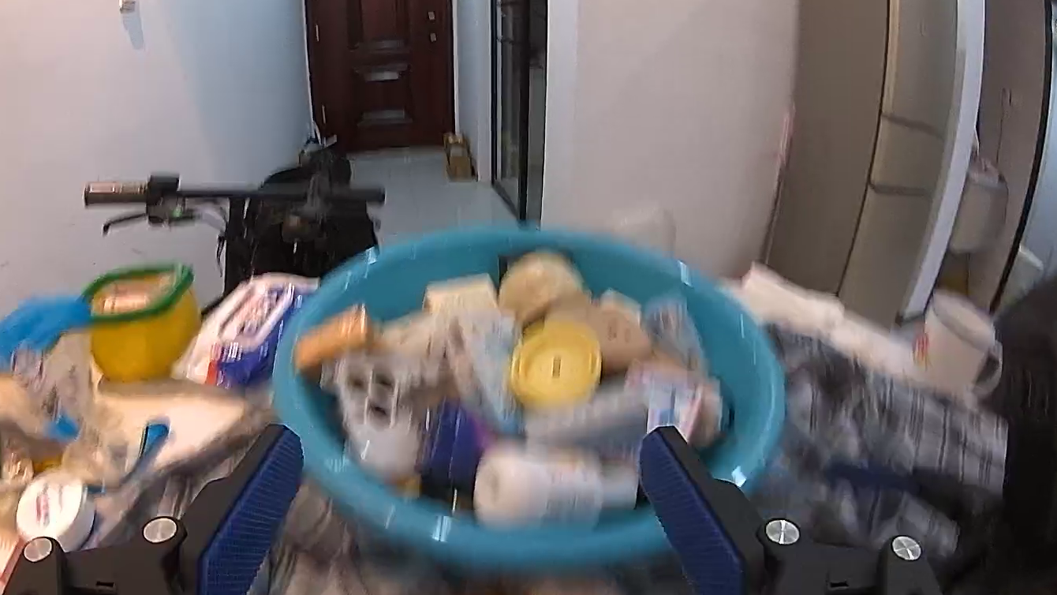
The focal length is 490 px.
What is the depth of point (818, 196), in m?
1.418
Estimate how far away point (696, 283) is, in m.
0.379
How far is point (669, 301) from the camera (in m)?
0.359
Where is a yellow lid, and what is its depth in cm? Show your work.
Position in the image: (558, 357)
Opposite edges: (511, 363), (600, 363)
Size in the image = 600 - 511 = 89 px
Real size ~ 5.8 cm
Depth = focal length * real size / size in the image = 490 * 5.8 / 89 = 31.9 cm
